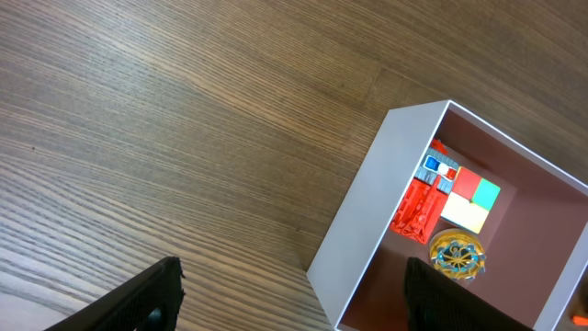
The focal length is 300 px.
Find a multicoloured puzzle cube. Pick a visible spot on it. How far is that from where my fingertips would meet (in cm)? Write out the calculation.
Where the fingertips would meet: at (291, 272), depth: about 9.5 cm
Multicoloured puzzle cube: at (474, 192), depth: about 27.1 cm
Ahead = object depth - fingertip depth = 27.1 - 9.5 = 17.6 cm
Right of the fingertips: about 16.5 cm
Down from the fingertips: about -1.0 cm
Distance = sqrt(ahead^2 + right^2 + down^2) = sqrt(17.6^2 + 16.5^2 + (-1.0)^2) = 24.1 cm
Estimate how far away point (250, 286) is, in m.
0.296
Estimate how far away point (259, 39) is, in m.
0.276
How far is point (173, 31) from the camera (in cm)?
26.2
